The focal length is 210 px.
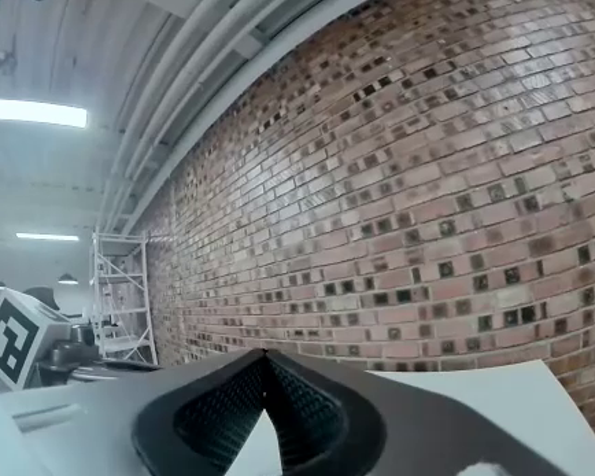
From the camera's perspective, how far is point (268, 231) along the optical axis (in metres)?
1.005

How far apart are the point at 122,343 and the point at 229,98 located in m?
2.826

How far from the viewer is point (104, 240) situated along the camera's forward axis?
1.827 m

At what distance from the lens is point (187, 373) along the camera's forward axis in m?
0.067

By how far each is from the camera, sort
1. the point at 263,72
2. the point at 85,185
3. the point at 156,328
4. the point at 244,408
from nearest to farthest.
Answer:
1. the point at 244,408
2. the point at 263,72
3. the point at 156,328
4. the point at 85,185

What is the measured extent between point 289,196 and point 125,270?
3.055m

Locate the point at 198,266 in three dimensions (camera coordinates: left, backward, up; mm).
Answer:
(724, -1387, -207)

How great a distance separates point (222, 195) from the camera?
1.260 meters

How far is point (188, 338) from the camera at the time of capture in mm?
1439

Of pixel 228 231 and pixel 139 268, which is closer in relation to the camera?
pixel 228 231

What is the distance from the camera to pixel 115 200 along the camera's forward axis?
2333 mm

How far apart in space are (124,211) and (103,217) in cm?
38.7

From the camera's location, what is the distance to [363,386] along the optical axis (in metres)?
0.069

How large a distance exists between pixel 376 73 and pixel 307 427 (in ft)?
3.469

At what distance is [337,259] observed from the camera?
2.573ft

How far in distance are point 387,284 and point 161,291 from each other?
7.000 ft

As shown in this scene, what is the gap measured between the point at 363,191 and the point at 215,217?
0.949m

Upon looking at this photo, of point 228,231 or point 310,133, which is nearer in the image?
point 310,133

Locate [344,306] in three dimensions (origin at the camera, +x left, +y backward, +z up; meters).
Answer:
(-0.181, -0.749, -0.254)

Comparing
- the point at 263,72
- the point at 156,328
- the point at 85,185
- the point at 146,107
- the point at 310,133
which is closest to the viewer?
the point at 310,133

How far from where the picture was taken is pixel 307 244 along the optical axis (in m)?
0.867

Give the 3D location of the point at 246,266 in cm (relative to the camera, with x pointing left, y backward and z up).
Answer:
(27.6, -107.8, -15.4)

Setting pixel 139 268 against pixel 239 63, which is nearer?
pixel 239 63
